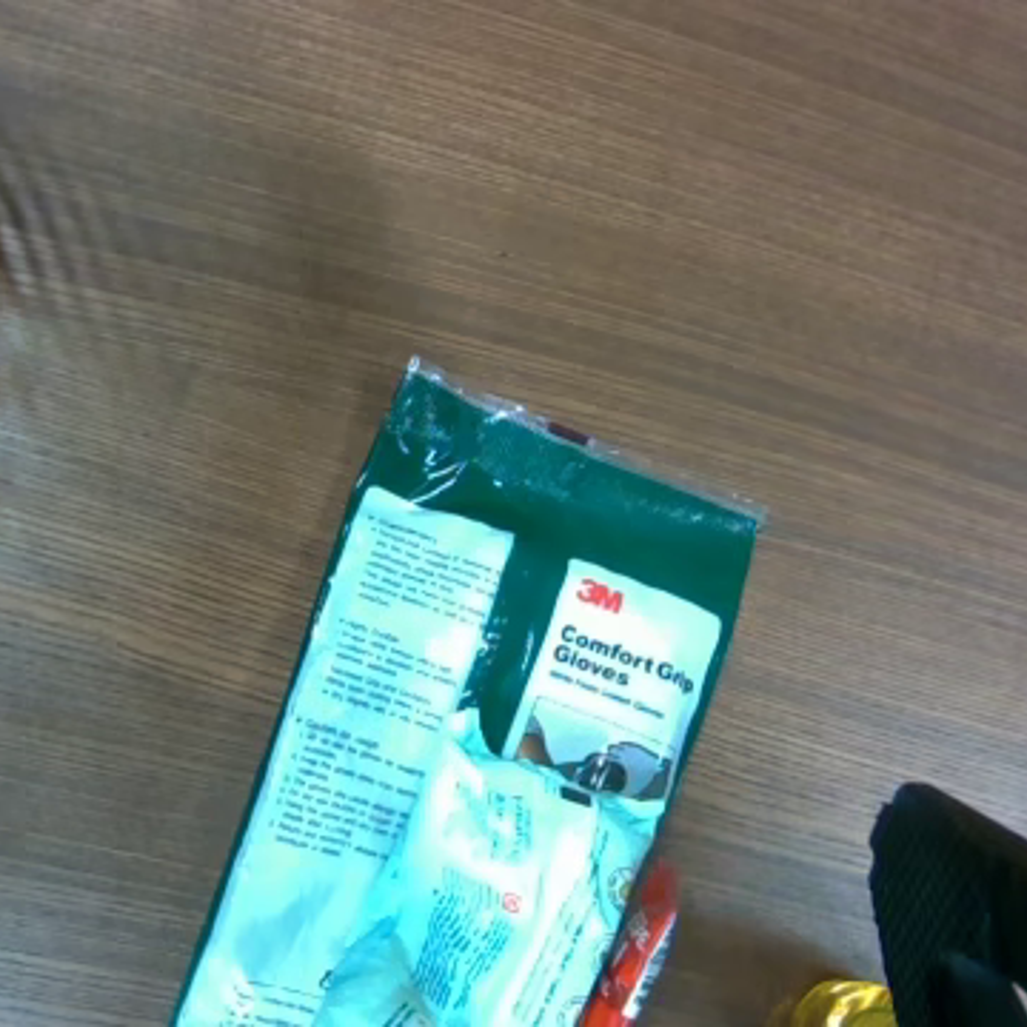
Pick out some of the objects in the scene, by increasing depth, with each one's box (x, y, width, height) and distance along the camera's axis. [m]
white wet wipe packet: [317, 710, 345, 317], 0.257 m
red plastic wrapper: [579, 859, 100, 168], 0.272 m
green glove package: [177, 362, 585, 665], 0.298 m

